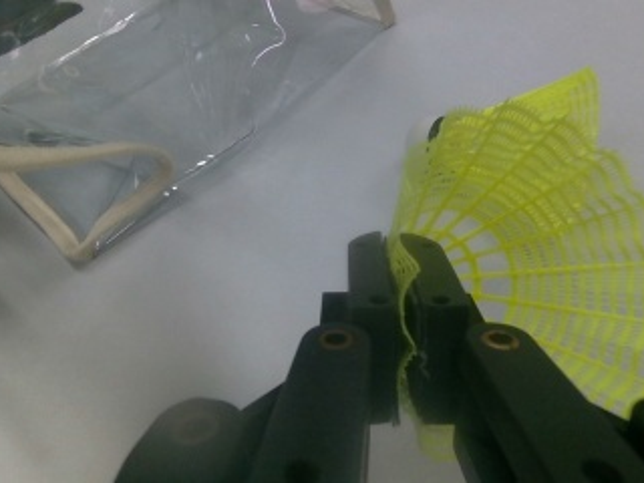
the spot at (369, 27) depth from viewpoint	29.3 centimeters
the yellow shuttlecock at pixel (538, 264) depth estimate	16.2 centimeters
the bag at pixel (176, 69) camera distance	31.2 centimeters
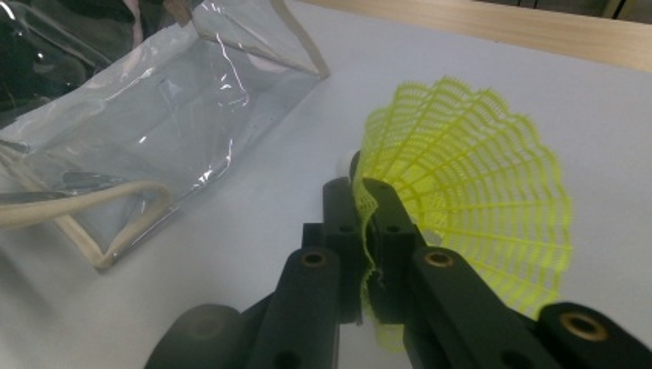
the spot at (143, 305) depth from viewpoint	20.9 centimeters
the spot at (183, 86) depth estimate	34.9 centimeters
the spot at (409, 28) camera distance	33.6 centimeters
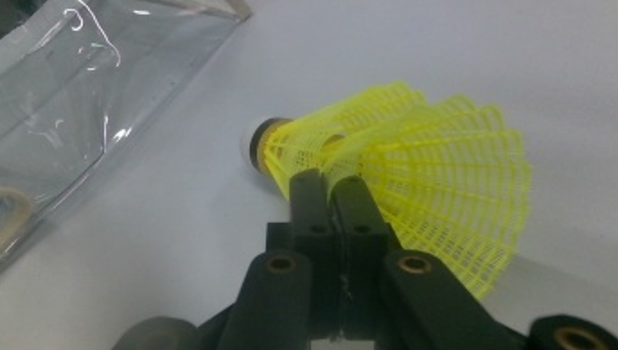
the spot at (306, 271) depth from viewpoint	7.0 centimeters
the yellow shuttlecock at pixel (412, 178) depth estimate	13.4 centimeters
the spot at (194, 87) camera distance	23.7 centimeters
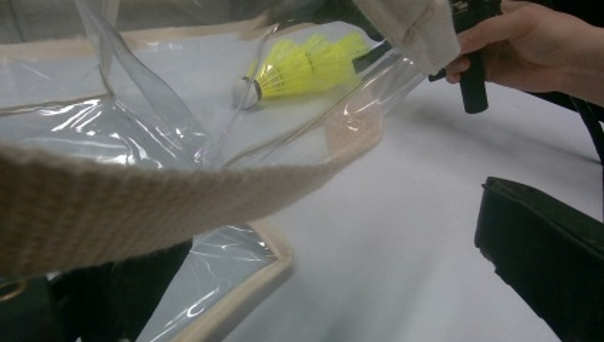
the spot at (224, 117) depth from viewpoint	28.8 centimeters
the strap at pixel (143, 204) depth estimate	3.7 centimeters
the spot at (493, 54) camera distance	30.7 centimeters
